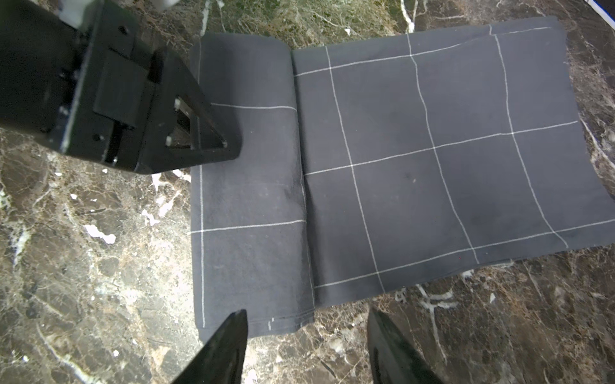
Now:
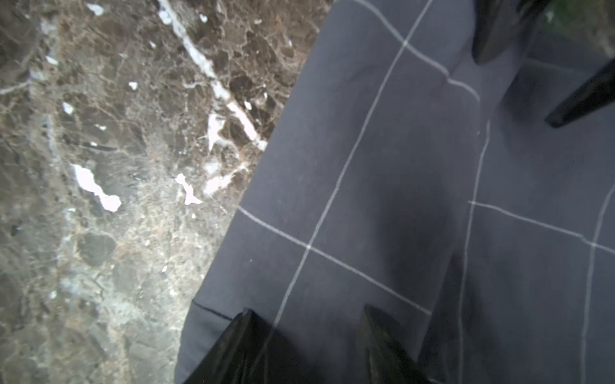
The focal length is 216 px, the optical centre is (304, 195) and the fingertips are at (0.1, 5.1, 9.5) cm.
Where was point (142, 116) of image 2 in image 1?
[114, 186]
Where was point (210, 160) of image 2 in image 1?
[158, 196]
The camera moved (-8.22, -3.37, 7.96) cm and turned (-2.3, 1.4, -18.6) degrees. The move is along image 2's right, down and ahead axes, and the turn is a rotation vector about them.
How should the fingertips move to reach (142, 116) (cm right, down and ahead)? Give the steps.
In image 1: (114, 186)
Lens distortion: small
Corrected for the turn = (114, 186) rotated by (2.3, -1.4, 18.6) degrees = (118, 114)
Disparity in x = 118 - 142 = -24 px
Pixels from centre = 118 - 304 = -186 px
Depth = (focal length · move right - pixels from centre · move ahead) / disparity = (216 · (-8.22) - (-186) · 7.96) / (-24) = (-1775.52 - (-1480.56)) / (-24) = -294.96 / (-24) = 12.3 cm
Right of the camera ≈ -9.2 cm
Down from the camera ≈ -4.2 cm
Offset = (right, down, depth) - fingertips = (-9.2, -4.2, 12.3) - (0.1, 5.1, 9.5) = (-9.3, -9.3, 2.8) cm
Is that point where the fingertips would close? no
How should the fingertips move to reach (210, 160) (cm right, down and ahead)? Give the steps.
In image 1: (158, 196)
Lens distortion: small
Corrected for the turn = (158, 196) rotated by (2.3, -1.4, 18.6) degrees = (158, 139)
Disparity in x = 158 - 210 = -52 px
Pixels from centre = 158 - 304 = -146 px
Depth = (focal length · move right - pixels from centre · move ahead) / disparity = (216 · (-8.22) - (-146) · 7.96) / (-52) = (-1775.52 - (-1162.16)) / (-52) = -613.36 / (-52) = 11.8 cm
Right of the camera = (x - centre x) · depth / focal length = (210 - 304) · 11.8 / 216 = -5.1 cm
Down from the camera = (y - centre y) · depth / focal length = (160 - 195) · 11.8 / 216 = -1.9 cm
Offset = (right, down, depth) - fingertips = (-5.1, -1.9, 11.8) - (0.1, 5.1, 9.5) = (-5.2, -7.0, 2.3) cm
Is that point where the fingertips would close? no
